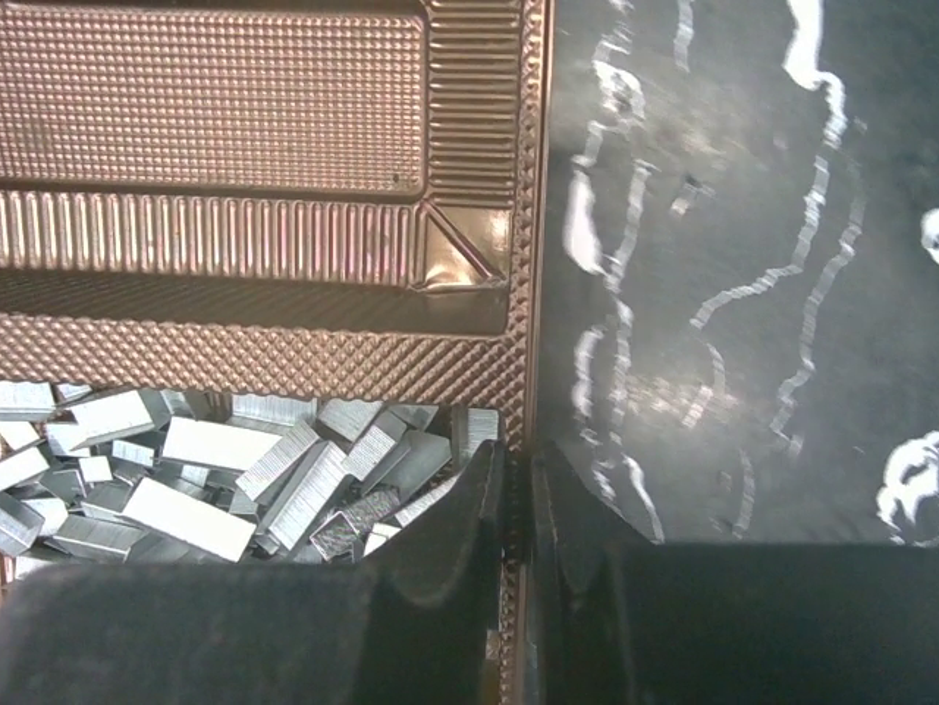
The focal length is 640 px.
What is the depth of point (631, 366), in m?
0.184
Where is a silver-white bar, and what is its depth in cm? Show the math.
Position in the image: (170, 513)
Endpoints: (131, 495), (246, 545)
Span in the image = sqrt((246 - 131)^2 + (545 - 495)^2) = 125 px
Physical span: about 3.5 cm
Distance from the camera = focal length * physical span / span in the image = 640 * 3.5 / 125 = 17.9 cm
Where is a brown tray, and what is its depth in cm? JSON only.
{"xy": [226, 190], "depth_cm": 16.7}
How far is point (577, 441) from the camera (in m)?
0.190
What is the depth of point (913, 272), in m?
0.177
